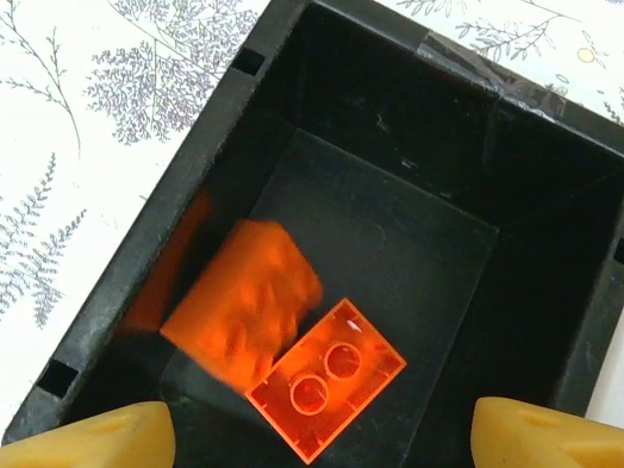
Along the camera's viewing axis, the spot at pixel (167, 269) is 0.12 m out.
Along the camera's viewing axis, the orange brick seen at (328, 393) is 0.16 m out.
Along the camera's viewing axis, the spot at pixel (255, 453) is 0.17 m out.
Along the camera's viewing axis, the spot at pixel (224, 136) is 0.12 m out.
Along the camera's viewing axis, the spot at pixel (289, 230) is 0.19 m out.
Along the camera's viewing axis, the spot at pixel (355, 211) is 0.20 m out.
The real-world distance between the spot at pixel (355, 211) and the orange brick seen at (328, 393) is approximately 0.08 m.
